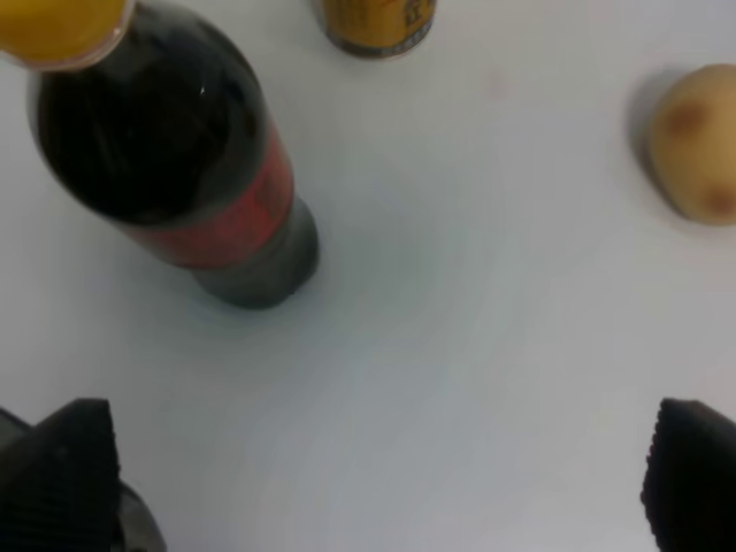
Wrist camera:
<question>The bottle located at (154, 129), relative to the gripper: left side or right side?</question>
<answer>I'd say left.</answer>
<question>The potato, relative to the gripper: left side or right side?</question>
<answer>I'd say right.</answer>
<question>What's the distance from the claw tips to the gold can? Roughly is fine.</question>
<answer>Around 27 centimetres, I'd say.</answer>
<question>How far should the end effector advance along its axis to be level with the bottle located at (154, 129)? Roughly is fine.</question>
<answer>7 centimetres ahead.</answer>
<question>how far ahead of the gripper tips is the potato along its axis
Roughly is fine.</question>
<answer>I'd say 22 centimetres.</answer>
